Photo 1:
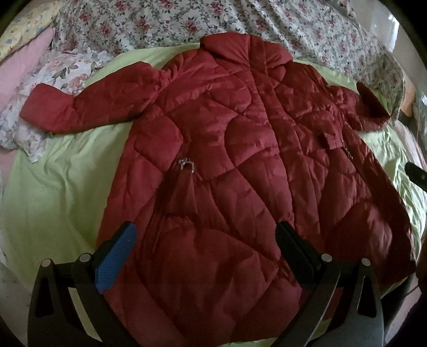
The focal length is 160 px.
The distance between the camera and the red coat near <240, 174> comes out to 8.2 inches.
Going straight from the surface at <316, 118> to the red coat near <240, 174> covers 8.6 inches.
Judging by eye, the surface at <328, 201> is 7.4 inches from the camera.
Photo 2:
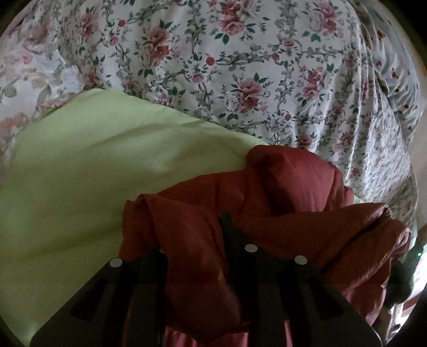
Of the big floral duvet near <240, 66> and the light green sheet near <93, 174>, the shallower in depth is the light green sheet.
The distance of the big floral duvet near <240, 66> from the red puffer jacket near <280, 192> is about 6.5 inches.
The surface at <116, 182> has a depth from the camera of 6.2 inches.
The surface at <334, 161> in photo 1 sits 8.6 inches from the camera.
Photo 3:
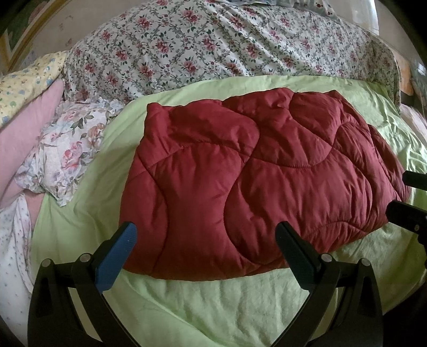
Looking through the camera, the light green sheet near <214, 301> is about 7.1 inches away.
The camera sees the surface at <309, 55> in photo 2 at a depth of 5.7 inches.
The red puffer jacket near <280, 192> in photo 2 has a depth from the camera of 6.2 inches.
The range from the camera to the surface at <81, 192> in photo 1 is 8.6 inches.
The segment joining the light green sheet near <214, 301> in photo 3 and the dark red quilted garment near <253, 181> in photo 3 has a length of 6.8 inches.
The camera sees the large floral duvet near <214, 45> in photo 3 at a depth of 15.9 inches.
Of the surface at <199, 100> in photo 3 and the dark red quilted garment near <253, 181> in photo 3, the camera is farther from the surface at <199, 100> in photo 3.
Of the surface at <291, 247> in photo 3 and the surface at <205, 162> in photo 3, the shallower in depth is the surface at <291, 247> in photo 3.
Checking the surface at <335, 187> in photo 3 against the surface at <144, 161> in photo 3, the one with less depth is the surface at <335, 187> in photo 3.
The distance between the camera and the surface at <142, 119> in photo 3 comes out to 17.7 inches.
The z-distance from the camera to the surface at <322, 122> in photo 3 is 7.9 inches.
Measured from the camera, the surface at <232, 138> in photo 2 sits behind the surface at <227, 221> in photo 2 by 4.9 inches.
